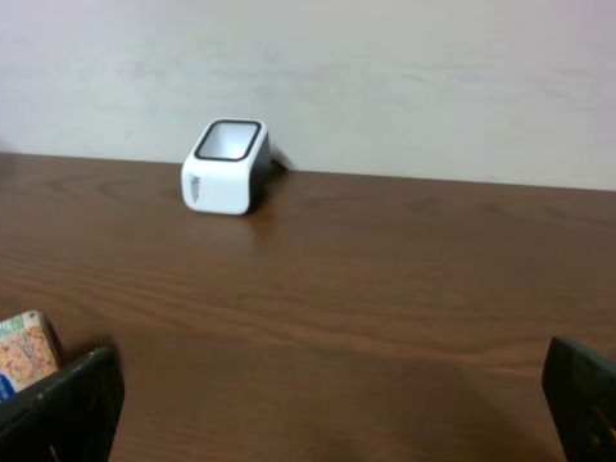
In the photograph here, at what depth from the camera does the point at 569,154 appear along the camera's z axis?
0.530m

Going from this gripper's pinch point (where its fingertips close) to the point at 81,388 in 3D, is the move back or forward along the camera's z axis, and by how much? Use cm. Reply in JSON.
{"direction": "back", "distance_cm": 1.7}

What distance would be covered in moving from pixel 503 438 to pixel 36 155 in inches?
31.70

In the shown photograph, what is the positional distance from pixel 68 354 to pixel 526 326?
0.370m

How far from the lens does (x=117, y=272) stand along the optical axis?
427 millimetres

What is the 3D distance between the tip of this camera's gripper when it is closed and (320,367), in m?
0.227

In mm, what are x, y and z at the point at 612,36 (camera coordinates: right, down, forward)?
(351, -224, 458)

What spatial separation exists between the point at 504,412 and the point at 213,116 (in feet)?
1.763

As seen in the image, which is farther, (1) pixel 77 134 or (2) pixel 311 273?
(1) pixel 77 134

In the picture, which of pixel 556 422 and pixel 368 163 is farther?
pixel 368 163

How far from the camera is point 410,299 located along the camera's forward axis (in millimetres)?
371

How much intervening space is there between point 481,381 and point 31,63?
762 millimetres

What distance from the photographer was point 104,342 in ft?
1.127

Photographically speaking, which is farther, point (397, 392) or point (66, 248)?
point (66, 248)

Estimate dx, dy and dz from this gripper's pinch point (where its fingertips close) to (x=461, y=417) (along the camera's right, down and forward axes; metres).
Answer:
(0.097, 0.088, 0.173)

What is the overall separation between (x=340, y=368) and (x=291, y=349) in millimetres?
42

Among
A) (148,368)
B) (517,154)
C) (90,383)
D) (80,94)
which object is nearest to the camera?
(90,383)

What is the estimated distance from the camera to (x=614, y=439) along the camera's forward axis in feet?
0.242

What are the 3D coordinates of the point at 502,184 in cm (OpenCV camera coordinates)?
(27.4, -6.6, 57.2)

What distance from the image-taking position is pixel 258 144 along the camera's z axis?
0.521m

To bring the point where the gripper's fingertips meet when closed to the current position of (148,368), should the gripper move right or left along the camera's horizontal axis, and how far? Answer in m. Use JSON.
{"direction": "left", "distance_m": 0.123}

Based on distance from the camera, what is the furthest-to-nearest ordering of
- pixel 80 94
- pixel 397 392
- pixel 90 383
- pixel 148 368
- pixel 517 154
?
1. pixel 80 94
2. pixel 517 154
3. pixel 148 368
4. pixel 397 392
5. pixel 90 383

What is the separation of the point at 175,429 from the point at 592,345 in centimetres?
31.4

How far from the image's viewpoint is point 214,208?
51.8cm

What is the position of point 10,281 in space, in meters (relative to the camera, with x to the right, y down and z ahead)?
(-0.293, 0.050, 0.421)

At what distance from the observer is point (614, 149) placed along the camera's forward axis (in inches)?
20.19

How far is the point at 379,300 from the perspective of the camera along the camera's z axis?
373 millimetres
